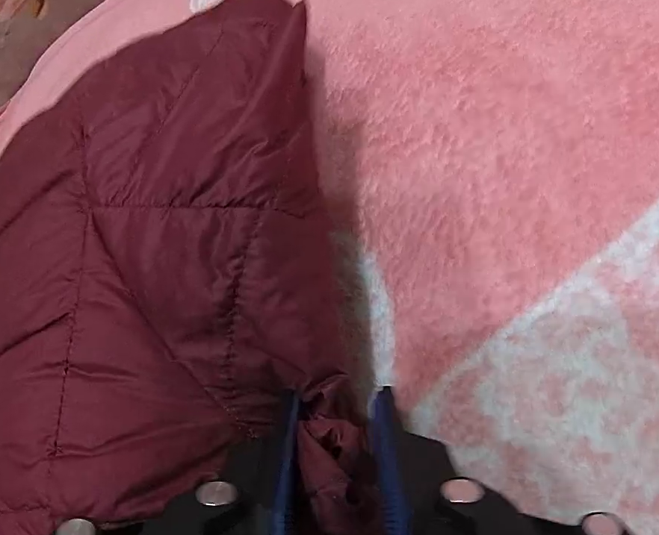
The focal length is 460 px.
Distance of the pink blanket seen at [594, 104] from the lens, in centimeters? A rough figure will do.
About 14 cm.
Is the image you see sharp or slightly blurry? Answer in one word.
Blurry
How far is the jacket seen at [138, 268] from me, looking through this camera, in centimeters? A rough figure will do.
Roughly 13 cm.
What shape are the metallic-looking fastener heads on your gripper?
Round
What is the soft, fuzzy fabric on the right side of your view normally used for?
Keeping warm in bed
